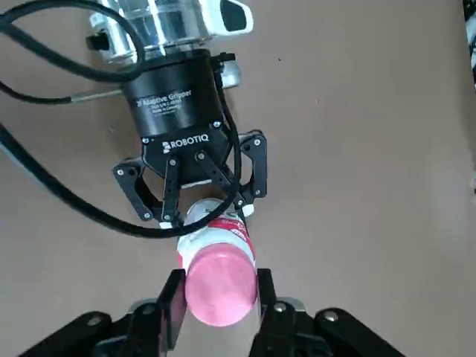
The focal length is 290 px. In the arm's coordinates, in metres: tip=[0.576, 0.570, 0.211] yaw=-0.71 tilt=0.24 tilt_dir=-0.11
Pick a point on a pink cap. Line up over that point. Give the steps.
Pink cap: at (220, 285)
Going straight down, the gripper lands at: (222, 278)
Error right in the image ≈ -0.001 m
Error up in the image ≈ -0.003 m
Image right, in the arm's axes = (cos(yaw), sin(yaw)) = (cos(-0.71), sin(-0.71)) = (0.758, -0.652)
Image up, in the arm's axes = (-sin(yaw), cos(yaw)) = (0.652, 0.758)
Move = error right * image right + error up * image up = -0.001 * (0.758, -0.652) + (-0.003) * (0.652, 0.758) = (-0.003, -0.002) m
Target = tip + move = (0.576, 0.570) + (-0.003, -0.002) = (0.573, 0.568) m
Length of the move = sqrt((-0.003)^2 + (-0.002)^2) = 0.004 m
Lined up to begin with (within 0.02 m)? 0.004 < 0.02, so yes
